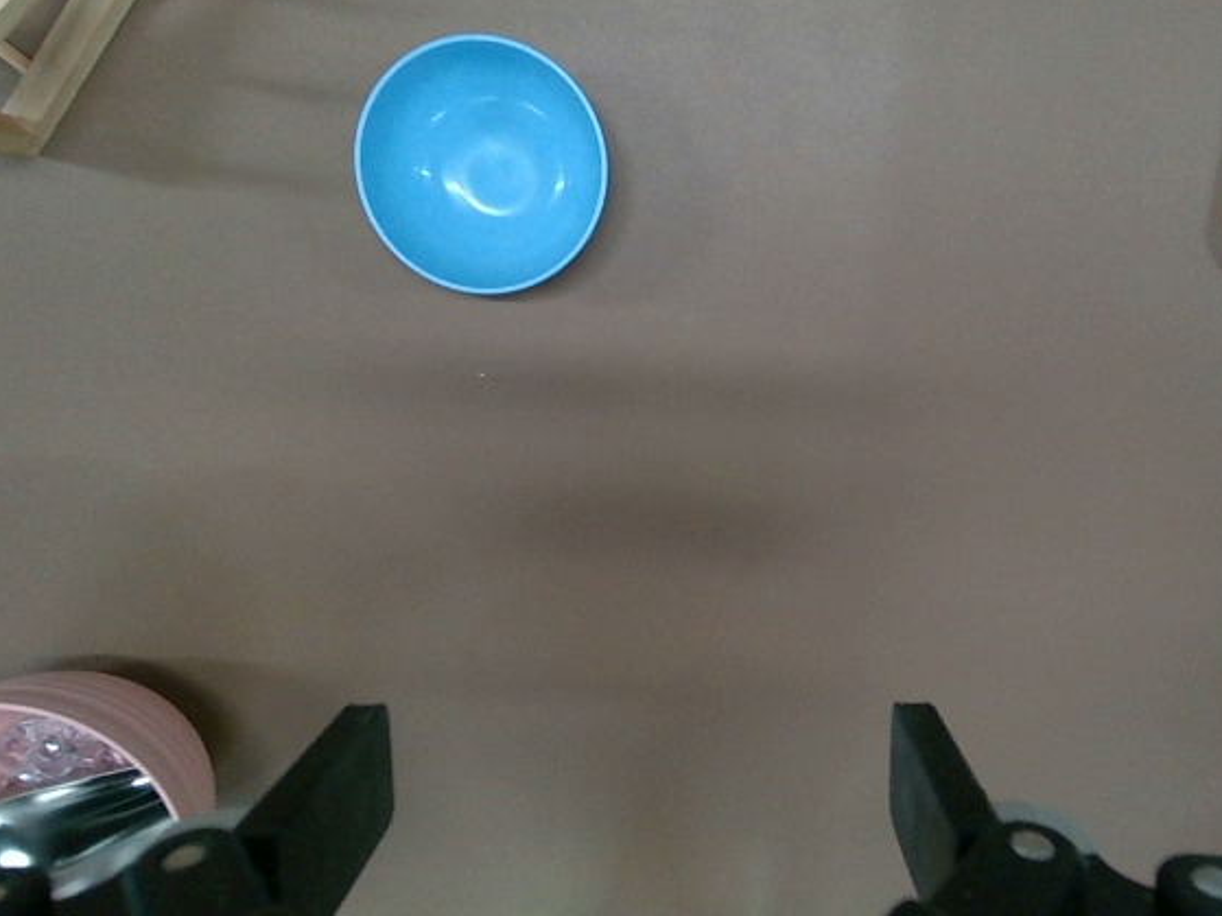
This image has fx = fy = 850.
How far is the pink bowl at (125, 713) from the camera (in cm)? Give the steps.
Physical size: about 13.4 cm
Edge pixels: (22, 676), (213, 782)
Size in pixels = sqrt((213 - 22)^2 + (782 - 676)^2) = 218 px
Depth = focal length * physical size / size in pixels = 850 * 13.4 / 218 = 52.2 cm
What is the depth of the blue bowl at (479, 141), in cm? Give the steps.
Physical size: about 13.8 cm
Edge pixels: (480, 36), (480, 294)
Size in pixels = 294 - 36 = 258 px
Depth = focal length * physical size / size in pixels = 850 * 13.8 / 258 = 45.5 cm
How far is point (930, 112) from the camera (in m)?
0.502
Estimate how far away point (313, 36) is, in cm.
48.2
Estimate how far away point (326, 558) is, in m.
0.555
